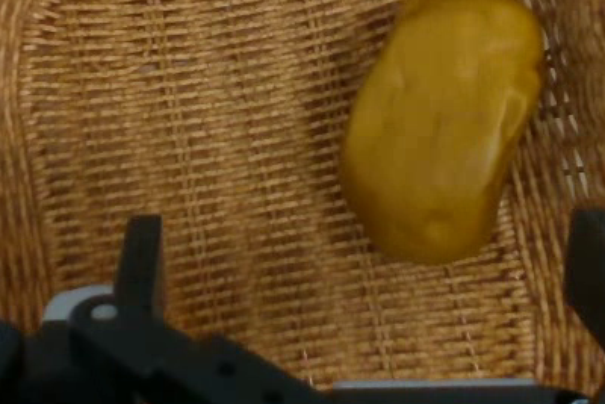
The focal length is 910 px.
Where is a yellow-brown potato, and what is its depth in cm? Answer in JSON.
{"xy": [448, 94], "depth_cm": 28.7}
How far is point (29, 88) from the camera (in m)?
0.361
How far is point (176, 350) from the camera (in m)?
0.122
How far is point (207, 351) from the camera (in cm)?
12.0
